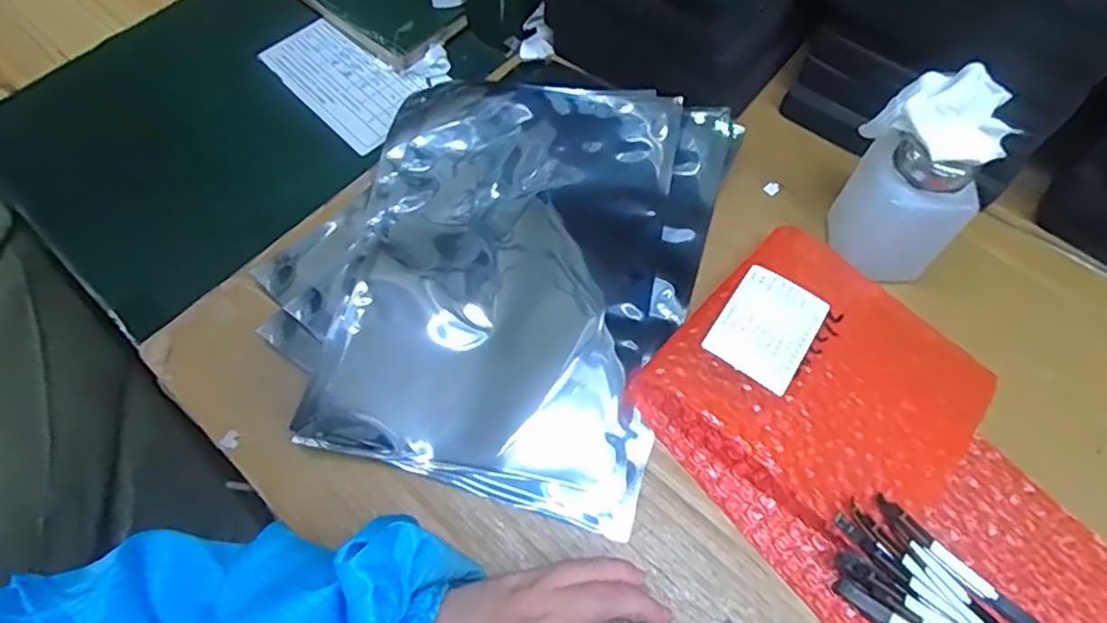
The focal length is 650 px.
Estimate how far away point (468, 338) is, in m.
0.41
